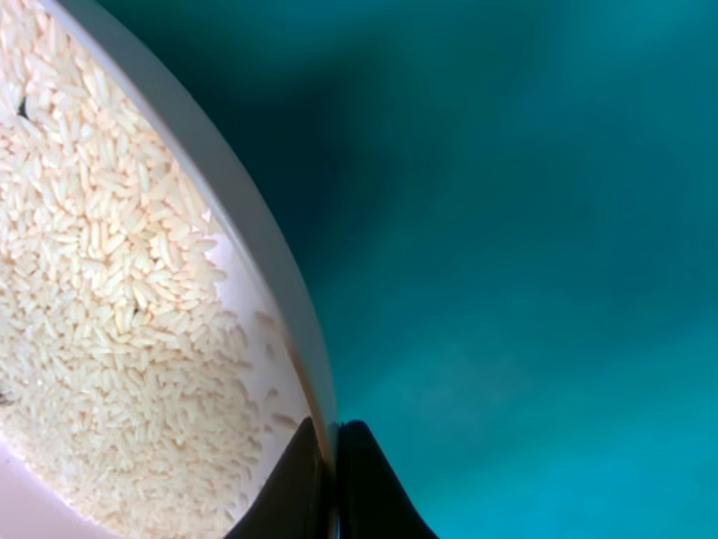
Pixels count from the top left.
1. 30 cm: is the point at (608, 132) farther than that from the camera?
nope
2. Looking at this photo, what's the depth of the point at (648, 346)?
15.4 cm or so.
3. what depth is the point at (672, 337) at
Estimated at 15.1 cm.
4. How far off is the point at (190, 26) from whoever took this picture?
15.2 cm.
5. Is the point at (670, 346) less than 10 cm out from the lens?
nope
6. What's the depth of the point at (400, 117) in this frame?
Depth: 14.7 cm.
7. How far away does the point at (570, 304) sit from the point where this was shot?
I'd estimate 15.6 cm.
